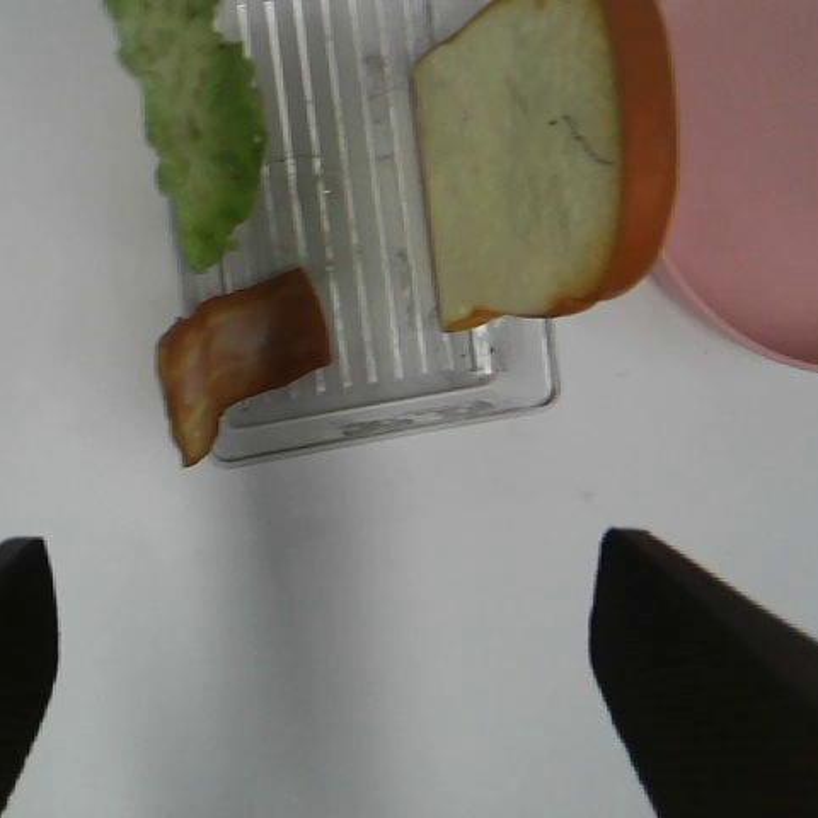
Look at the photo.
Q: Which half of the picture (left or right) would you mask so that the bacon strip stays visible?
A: right
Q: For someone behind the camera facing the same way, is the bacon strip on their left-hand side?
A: yes
